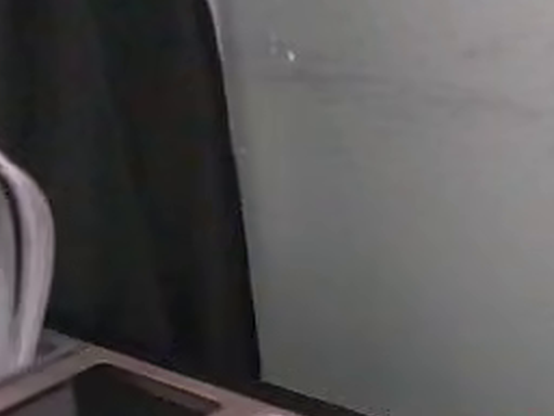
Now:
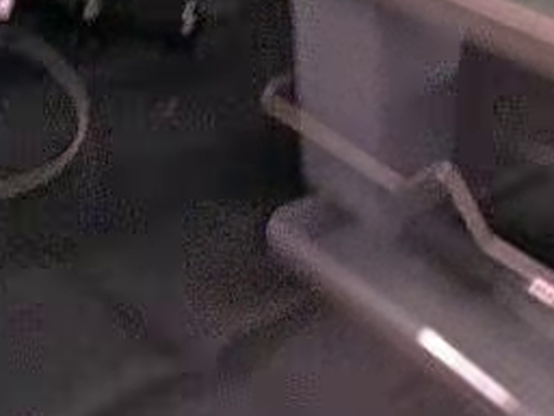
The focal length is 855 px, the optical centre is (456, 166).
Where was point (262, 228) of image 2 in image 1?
out of view
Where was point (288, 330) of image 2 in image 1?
out of view
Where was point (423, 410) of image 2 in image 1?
out of view
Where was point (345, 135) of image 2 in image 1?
out of view
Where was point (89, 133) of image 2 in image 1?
out of view
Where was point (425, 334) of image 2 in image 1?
out of view
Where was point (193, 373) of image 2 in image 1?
out of view
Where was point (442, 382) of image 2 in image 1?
out of view
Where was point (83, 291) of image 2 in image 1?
out of view
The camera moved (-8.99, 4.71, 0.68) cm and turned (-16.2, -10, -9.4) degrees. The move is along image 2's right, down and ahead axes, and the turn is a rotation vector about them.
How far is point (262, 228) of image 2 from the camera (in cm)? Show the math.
In image 1: out of view, so can't triangulate
Depth: about 42.3 cm
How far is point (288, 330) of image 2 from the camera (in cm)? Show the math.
In image 1: out of view, so can't triangulate
Depth: about 36.0 cm
